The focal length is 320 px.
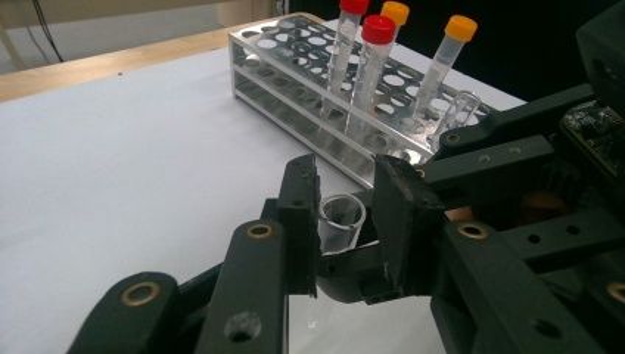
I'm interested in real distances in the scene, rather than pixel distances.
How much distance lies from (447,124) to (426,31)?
1008mm

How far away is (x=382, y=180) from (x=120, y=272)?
0.193 m

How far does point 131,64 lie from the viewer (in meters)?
0.425

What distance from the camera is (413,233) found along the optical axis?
0.077 m

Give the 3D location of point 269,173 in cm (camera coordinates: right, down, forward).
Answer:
(-3.9, -0.4, 28.6)

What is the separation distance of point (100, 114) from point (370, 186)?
0.894 ft

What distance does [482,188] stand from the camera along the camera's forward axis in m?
0.120

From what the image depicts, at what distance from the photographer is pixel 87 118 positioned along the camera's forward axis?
1.013 feet

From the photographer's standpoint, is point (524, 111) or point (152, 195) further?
point (152, 195)

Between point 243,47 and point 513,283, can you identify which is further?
point 243,47

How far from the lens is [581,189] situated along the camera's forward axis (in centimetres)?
9.9

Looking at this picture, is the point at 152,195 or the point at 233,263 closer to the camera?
the point at 233,263

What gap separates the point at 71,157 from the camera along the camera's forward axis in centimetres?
27.2

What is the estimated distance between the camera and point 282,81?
1.024 ft

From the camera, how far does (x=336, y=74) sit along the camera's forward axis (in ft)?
0.907

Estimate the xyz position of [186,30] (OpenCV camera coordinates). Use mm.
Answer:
(-795, -929, 2010)
